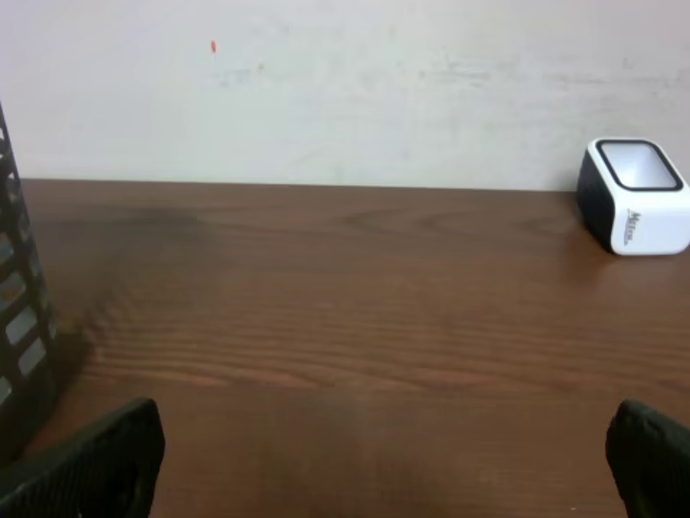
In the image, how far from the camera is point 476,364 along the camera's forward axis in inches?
13.24

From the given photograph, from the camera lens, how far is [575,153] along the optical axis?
22.20 inches

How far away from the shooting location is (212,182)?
0.633 meters

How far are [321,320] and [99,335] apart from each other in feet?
0.564

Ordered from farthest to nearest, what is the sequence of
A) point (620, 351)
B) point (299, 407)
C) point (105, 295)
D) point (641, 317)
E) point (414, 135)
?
point (414, 135) → point (105, 295) → point (641, 317) → point (620, 351) → point (299, 407)

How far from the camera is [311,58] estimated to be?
1.762 ft

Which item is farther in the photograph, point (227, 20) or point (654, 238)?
point (227, 20)

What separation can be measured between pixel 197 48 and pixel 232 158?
0.133 meters

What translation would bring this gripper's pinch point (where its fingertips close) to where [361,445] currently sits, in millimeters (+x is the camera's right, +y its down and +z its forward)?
(3, 79, 188)

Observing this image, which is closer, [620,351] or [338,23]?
[620,351]

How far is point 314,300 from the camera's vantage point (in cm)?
41.0

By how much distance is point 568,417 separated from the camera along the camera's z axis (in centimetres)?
29.2

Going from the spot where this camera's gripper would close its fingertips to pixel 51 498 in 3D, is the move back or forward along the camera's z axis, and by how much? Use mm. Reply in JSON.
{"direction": "back", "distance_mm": 26}

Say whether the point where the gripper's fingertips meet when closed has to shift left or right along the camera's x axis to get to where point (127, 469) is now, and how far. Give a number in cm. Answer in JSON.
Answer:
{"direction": "left", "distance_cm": 4.6}

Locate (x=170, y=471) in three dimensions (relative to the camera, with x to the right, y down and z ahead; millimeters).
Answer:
(-100, 122, 275)

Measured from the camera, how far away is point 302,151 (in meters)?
0.597

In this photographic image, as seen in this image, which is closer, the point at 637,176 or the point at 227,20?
the point at 637,176

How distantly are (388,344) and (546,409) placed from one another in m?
0.121

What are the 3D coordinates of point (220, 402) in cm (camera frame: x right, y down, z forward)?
(-8.2, 9.5, 31.7)

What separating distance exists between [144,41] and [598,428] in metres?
0.590

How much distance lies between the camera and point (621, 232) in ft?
1.434

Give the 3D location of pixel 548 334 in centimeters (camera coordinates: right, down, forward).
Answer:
(16.3, 6.0, 36.0)

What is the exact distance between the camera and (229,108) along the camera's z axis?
1.898ft

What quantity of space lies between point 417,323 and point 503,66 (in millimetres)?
330

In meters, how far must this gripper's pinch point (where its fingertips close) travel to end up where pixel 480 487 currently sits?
0.199

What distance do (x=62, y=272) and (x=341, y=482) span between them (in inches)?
13.60

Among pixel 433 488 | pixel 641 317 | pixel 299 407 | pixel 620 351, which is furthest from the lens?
pixel 641 317
